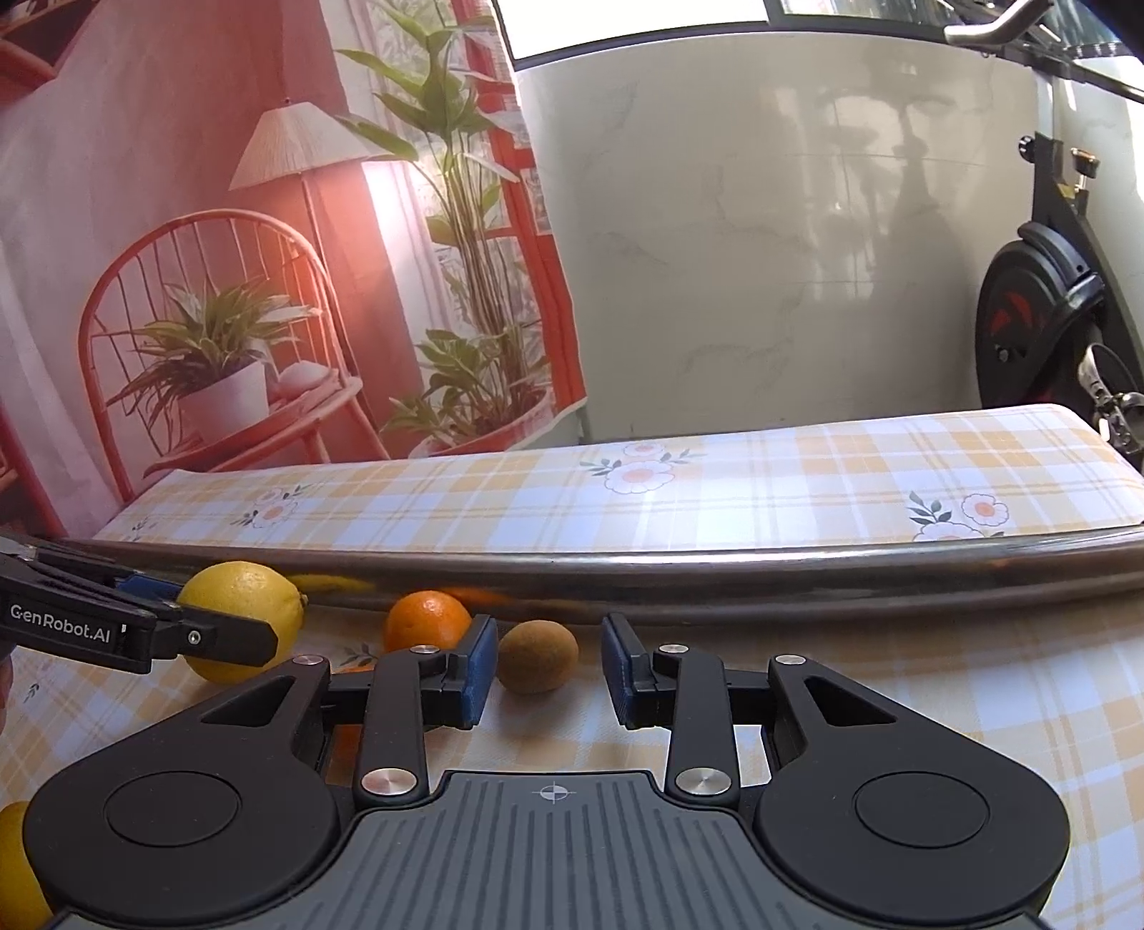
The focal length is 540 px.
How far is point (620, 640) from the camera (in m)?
0.114
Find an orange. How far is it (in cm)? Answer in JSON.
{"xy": [427, 618], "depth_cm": 18.3}
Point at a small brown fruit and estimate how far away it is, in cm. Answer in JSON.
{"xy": [538, 657], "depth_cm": 17.5}
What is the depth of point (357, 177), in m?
0.701
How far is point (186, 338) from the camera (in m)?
0.599
